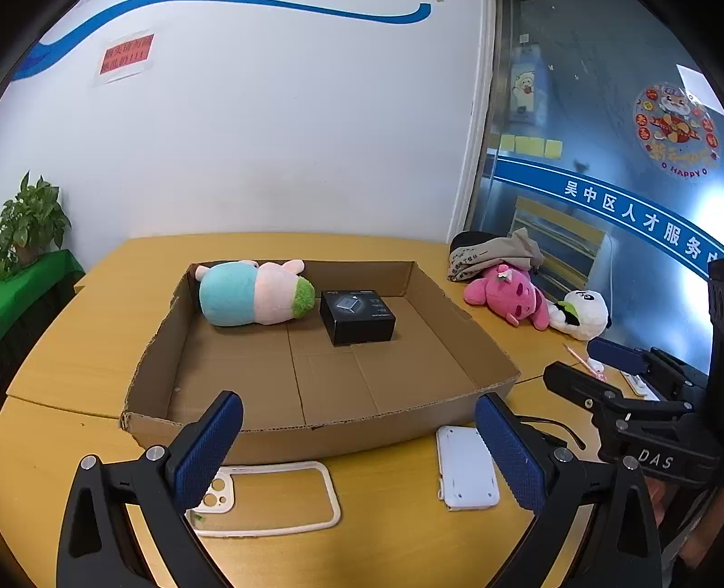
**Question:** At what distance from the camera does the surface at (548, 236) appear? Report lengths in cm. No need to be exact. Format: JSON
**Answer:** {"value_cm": 83}

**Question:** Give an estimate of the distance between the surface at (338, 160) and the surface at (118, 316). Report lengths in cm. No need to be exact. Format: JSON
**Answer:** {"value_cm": 82}

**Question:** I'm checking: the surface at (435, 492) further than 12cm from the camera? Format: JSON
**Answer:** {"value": true}

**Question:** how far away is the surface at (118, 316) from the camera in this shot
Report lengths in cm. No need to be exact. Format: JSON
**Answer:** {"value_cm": 39}

